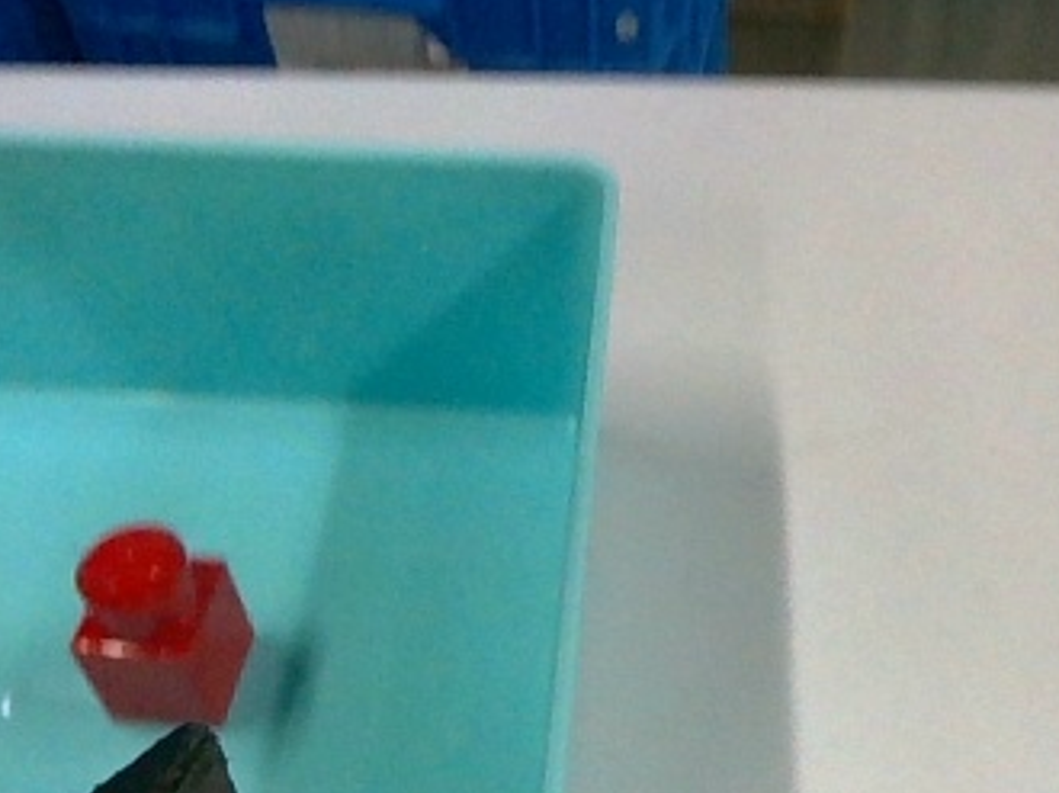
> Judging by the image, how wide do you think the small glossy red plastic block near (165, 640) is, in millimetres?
44 mm
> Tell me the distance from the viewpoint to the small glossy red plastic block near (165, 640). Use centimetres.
31 cm
